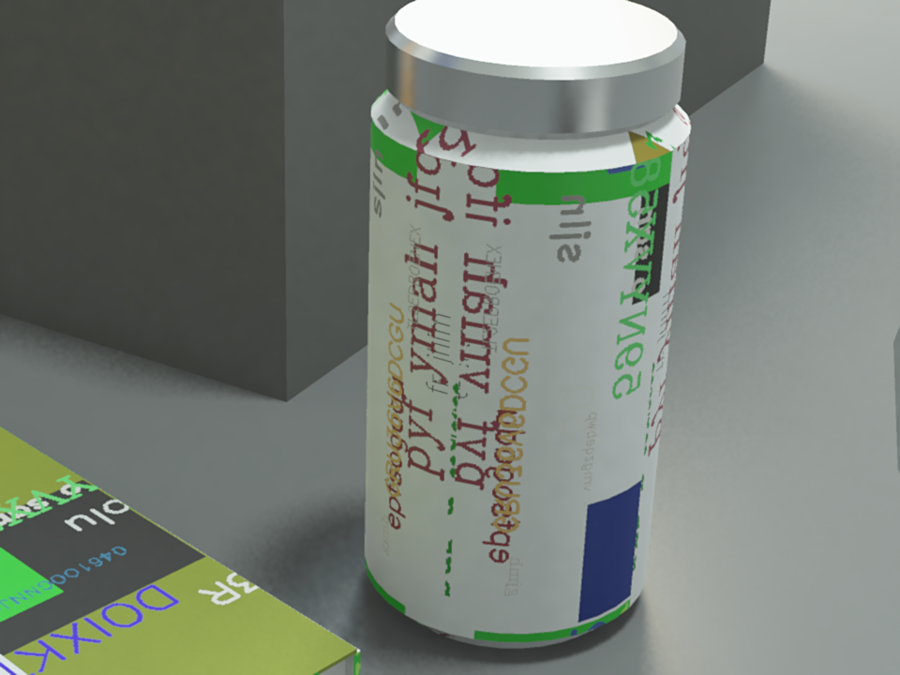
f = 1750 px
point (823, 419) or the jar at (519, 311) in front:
The jar at (519, 311)
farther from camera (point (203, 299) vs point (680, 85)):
Point (203, 299)
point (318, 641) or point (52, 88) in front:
Point (318, 641)
